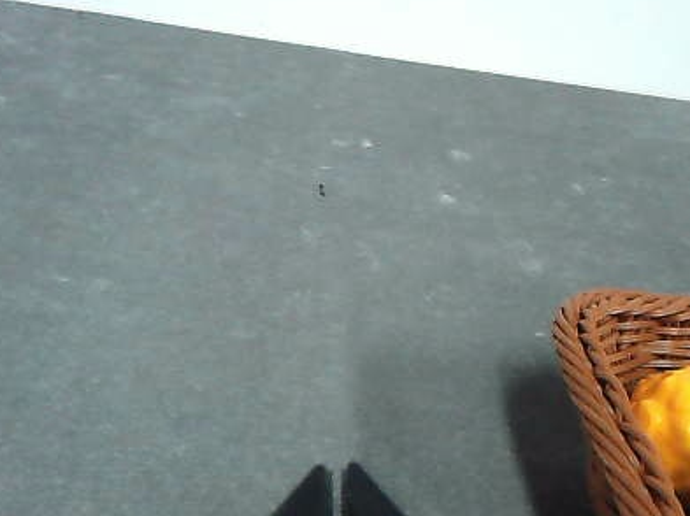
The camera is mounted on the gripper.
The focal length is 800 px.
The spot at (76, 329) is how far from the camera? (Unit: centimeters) 33.7 cm
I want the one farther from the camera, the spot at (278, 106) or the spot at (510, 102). The spot at (510, 102)
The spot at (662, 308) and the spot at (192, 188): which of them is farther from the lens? The spot at (192, 188)
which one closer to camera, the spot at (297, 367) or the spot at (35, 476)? The spot at (35, 476)
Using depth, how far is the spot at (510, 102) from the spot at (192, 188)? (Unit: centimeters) 33.3 cm
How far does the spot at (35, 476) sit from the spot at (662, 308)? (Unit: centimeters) 23.0 cm
